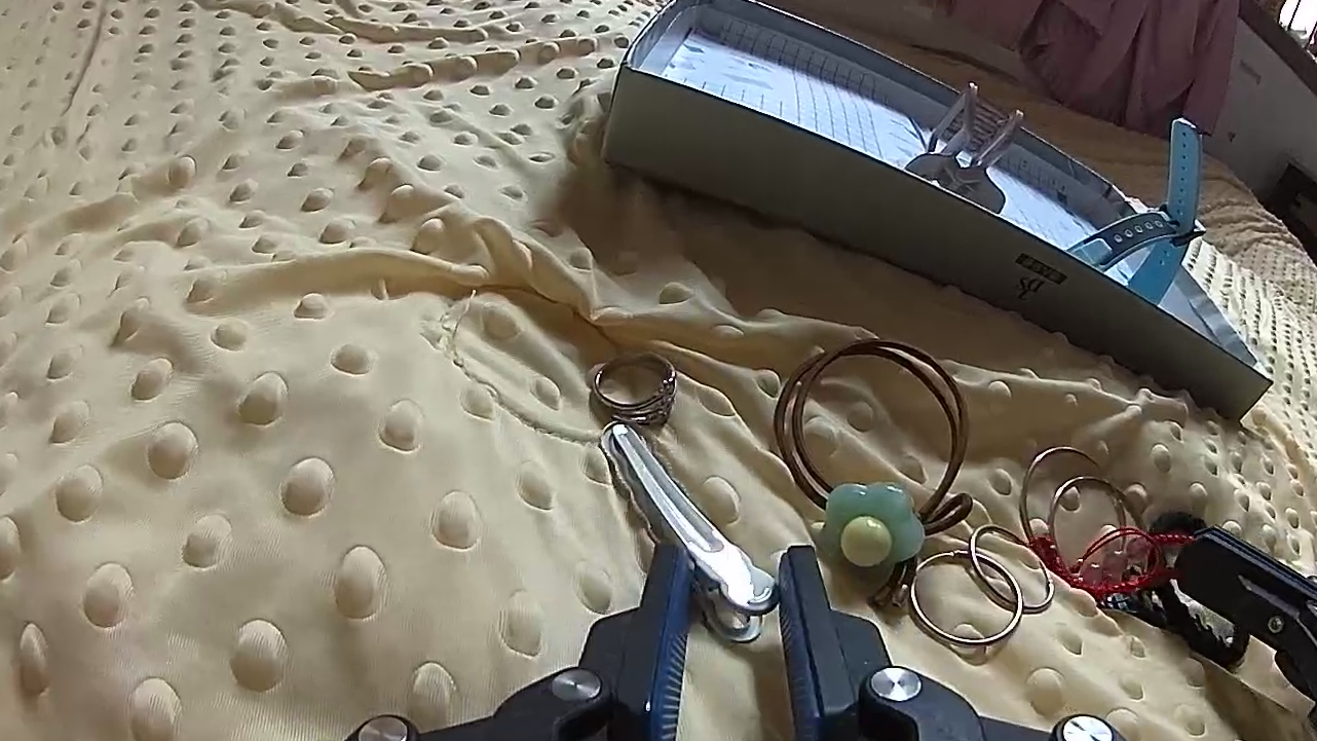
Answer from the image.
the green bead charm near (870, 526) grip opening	2 centimeters.
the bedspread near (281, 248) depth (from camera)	13 centimeters.
